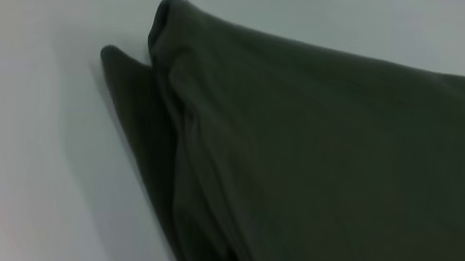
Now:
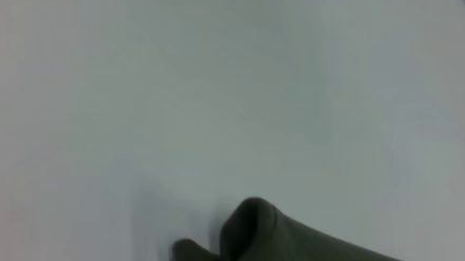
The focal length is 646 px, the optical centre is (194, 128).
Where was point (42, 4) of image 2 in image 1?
[18, 1]
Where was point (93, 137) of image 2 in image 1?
[103, 113]
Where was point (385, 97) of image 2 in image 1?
[408, 7]
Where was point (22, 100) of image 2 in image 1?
[19, 94]
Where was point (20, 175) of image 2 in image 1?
[34, 164]
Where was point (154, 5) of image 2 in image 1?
out of view
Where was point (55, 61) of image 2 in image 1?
[45, 50]
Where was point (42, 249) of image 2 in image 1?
[74, 231]
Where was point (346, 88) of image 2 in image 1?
[363, 8]
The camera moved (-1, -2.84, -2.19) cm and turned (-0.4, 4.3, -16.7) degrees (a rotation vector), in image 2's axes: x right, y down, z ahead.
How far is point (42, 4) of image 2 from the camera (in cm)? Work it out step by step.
Same point in image 1: (18, 1)
Lens distortion: small
Without the rotation = (18, 1) rotated by (0.4, -4.3, 16.7) degrees = (11, -60)
Disparity in y = -60 - 4 = -64 px
Pixels from centre = -60 - 128 = -188 px
Depth = (focal length · move down - pixels from centre · move ahead) / disparity = (646 · (-2.84) - (-188) · (-2.19)) / (-64) = (-1834.64 - 411.72) / (-64) = -2246.36 / (-64) = 35.1 cm
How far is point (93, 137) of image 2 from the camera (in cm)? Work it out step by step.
Same point in image 1: (103, 113)
Lens distortion: small
Without the rotation = (103, 113) rotated by (0.4, -4.3, 16.7) degrees = (63, 75)
Disparity in y = 75 - 137 = -62 px
Pixels from centre = 75 - 128 = -53 px
Depth = (focal length · move down - pixels from centre · move ahead) / disparity = (646 · (-2.84) - (-53) · (-2.19)) / (-62) = (-1834.64 - 116.07) / (-62) = -1950.71 / (-62) = 31.5 cm
